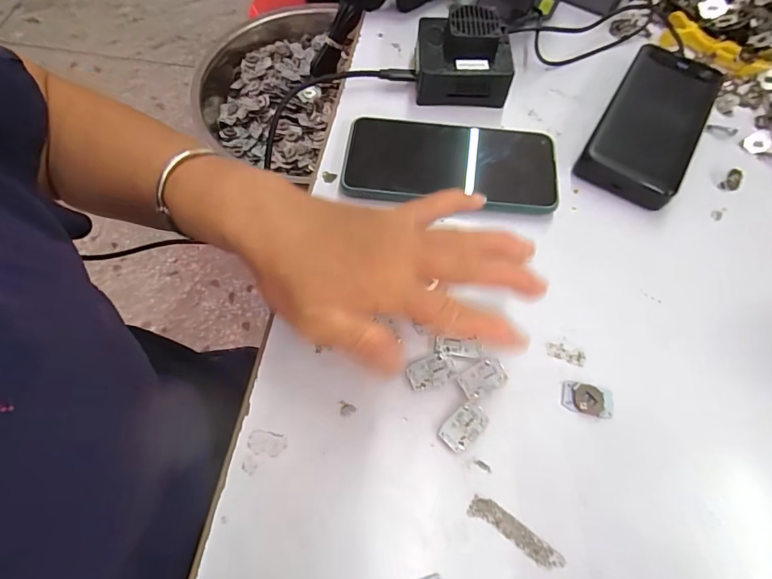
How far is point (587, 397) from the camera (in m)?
0.261
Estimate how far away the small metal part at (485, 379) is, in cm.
26.5
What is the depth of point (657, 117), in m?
0.337
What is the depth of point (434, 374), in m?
0.264
